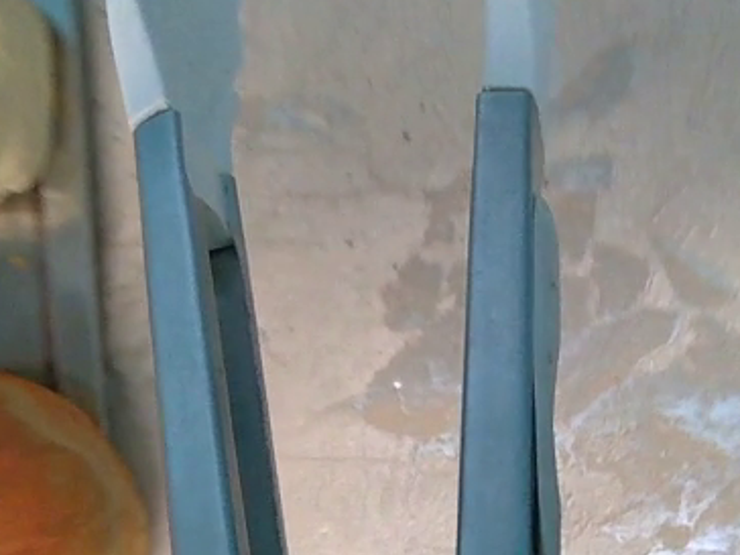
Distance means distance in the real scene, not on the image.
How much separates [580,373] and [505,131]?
0.427 feet

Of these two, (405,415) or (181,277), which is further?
(405,415)

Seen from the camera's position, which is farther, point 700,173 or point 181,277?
point 700,173

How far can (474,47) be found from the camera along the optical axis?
21.2 cm

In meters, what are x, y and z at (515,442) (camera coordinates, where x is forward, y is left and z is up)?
(0.078, -0.014, -0.016)

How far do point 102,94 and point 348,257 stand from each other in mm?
80

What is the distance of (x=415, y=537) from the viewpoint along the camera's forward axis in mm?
206

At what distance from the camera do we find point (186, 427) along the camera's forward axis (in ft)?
0.268

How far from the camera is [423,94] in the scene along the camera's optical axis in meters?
0.213

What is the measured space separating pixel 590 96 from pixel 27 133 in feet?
0.458

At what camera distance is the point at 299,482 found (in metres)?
0.209

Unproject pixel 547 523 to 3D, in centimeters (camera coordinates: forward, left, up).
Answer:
(8.0, -1.8, -2.5)

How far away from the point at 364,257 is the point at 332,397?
0.038 m

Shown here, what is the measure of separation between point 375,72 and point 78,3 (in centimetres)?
8.3

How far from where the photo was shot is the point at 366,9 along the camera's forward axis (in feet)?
0.706

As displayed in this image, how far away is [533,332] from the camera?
3.20 inches

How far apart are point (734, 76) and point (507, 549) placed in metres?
0.172

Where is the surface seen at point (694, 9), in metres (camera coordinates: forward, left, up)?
(0.208, -0.083, 0.068)

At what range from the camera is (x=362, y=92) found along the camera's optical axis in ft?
0.702

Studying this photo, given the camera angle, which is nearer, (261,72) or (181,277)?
(181,277)

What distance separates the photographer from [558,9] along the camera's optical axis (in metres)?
0.211
